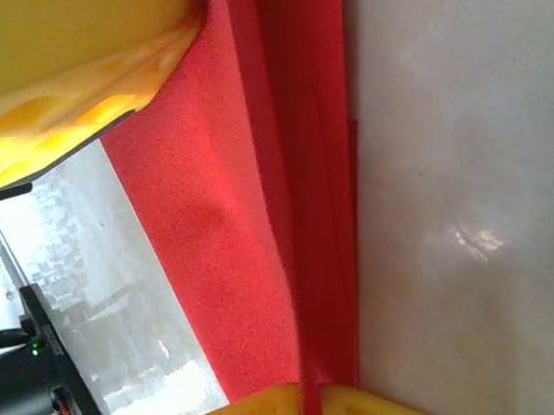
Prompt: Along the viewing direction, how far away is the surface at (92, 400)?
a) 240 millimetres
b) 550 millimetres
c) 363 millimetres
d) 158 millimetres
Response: c)

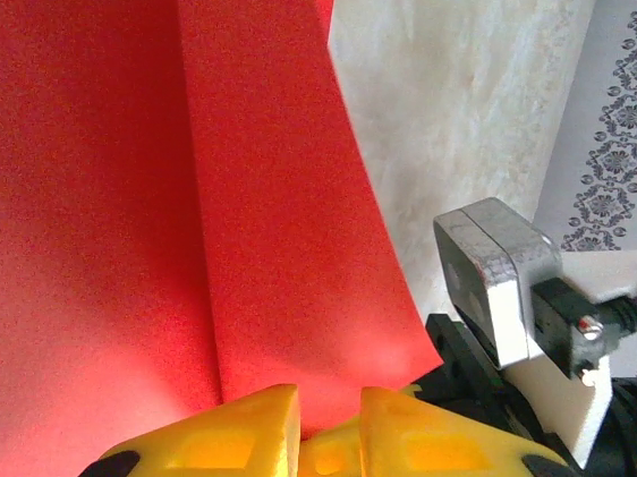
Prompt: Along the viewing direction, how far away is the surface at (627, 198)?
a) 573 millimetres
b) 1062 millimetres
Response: a)

